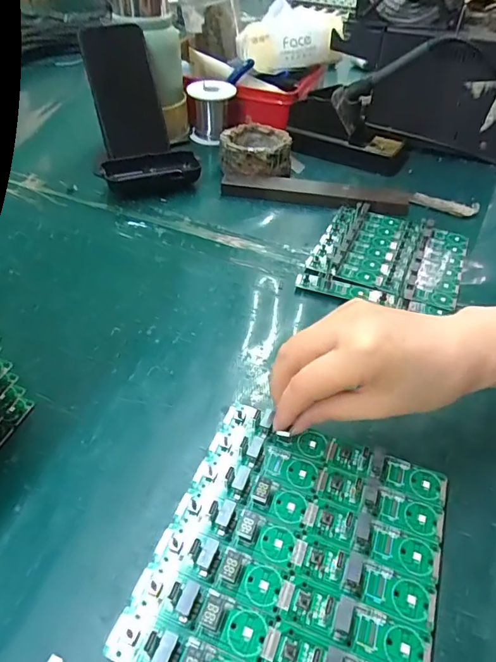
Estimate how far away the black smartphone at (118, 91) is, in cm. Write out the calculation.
Opposite edges: (108, 24), (140, 156)
Actual size across the view ≈ 15.8 cm
Size in pixels = √((140 − 108)² + (156 − 24)²) = 136 px
Focal length ≈ 450 px
Distance = focal length × actual size / size in pixels = 450 × 15.8 / 136 = 52.3 cm
